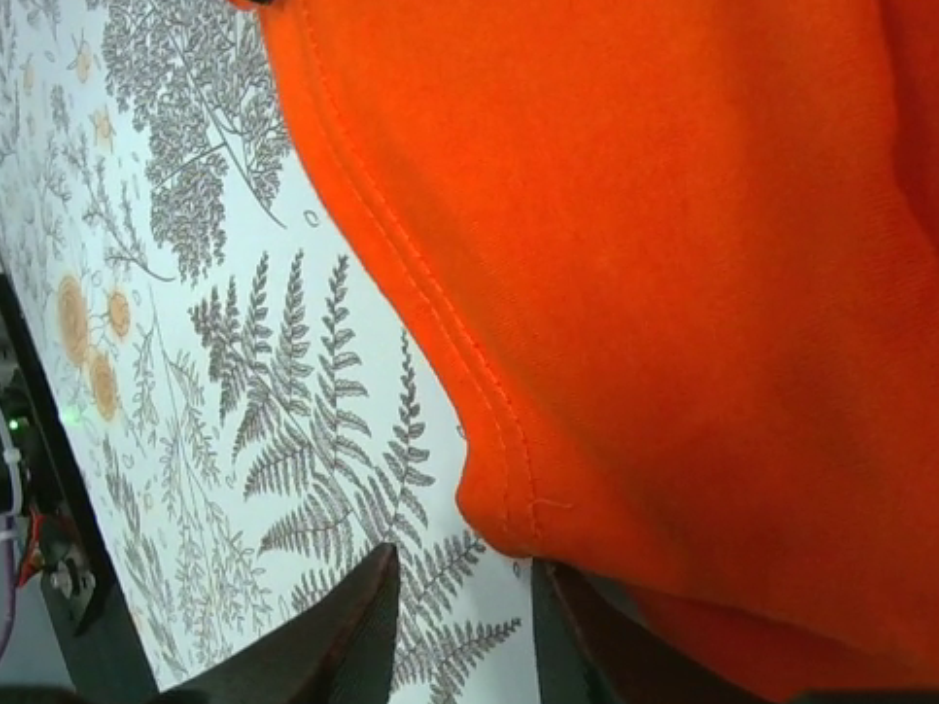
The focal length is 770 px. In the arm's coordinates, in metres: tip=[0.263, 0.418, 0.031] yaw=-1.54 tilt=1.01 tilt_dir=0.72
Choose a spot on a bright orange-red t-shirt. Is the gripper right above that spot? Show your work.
Bright orange-red t-shirt: at (731, 257)
Spot straight below the gripper: (511, 546)
Error right in the image ≈ 0.058 m
Error up in the image ≈ 0.053 m
Image right, in the arm's axes = (cos(yaw), sin(yaw)) = (cos(-1.54), sin(-1.54)) = (0.031, -1.000)
Image up, in the arm's axes = (-sin(yaw), cos(yaw)) = (1.000, 0.031)
Move = error right × image right + error up × image up = 0.058 × (0.031, -1.000) + 0.053 × (1.000, 0.031) = (0.055, -0.056) m
Target = tip + move = (0.263, 0.418) + (0.055, -0.056) = (0.318, 0.362) m
Distance to move = √(0.055² + (-0.056)²) = 0.078 m
Lined up (within 0.02 m)? 0.078 ≥ 0.02, so no
